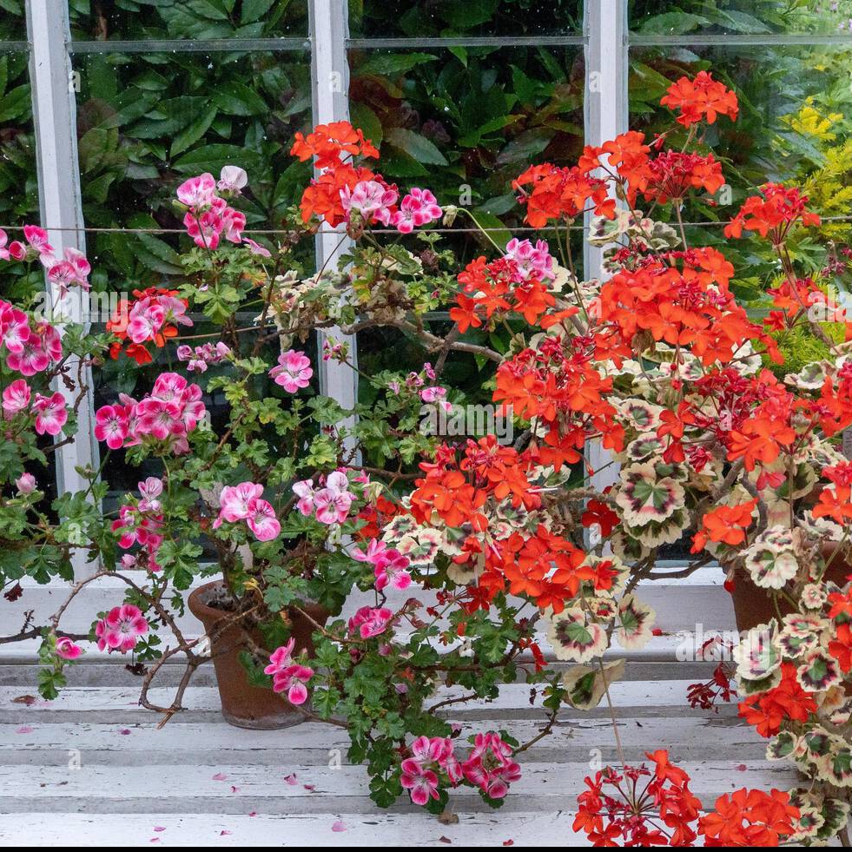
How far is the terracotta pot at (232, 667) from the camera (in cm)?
251.4
